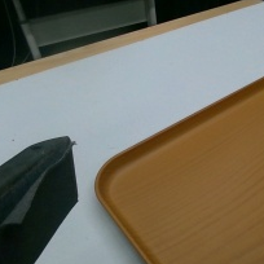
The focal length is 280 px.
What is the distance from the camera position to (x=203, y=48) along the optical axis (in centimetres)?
42.5

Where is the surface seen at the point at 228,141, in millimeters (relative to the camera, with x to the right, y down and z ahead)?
(90, 9, 253)

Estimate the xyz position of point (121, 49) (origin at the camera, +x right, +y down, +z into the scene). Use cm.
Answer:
(-1.6, -13.0, 45.7)

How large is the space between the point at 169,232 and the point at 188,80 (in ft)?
0.708

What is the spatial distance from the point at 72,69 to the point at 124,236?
28.3cm

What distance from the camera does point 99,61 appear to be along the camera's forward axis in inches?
16.98

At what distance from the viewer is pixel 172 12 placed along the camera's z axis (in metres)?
1.685

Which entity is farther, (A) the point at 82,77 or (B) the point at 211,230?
(A) the point at 82,77

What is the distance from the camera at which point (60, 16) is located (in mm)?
1612

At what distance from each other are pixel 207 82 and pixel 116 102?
116mm

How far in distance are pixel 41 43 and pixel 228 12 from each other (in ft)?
4.274

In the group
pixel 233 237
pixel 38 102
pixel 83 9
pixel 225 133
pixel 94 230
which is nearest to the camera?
pixel 233 237

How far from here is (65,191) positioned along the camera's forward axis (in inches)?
3.36

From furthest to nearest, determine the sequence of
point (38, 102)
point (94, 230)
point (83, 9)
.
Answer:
point (83, 9) → point (38, 102) → point (94, 230)

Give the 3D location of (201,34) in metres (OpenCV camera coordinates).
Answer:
(0.119, -0.168, 0.470)

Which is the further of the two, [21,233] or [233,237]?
[233,237]

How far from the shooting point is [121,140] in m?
0.283

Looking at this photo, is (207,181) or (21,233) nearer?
(21,233)

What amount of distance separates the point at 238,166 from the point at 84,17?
5.306 feet

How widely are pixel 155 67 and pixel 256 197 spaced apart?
244mm

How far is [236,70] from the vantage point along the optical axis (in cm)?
36.1

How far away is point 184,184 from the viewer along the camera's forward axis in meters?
0.224

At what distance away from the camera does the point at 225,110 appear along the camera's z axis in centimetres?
28.9
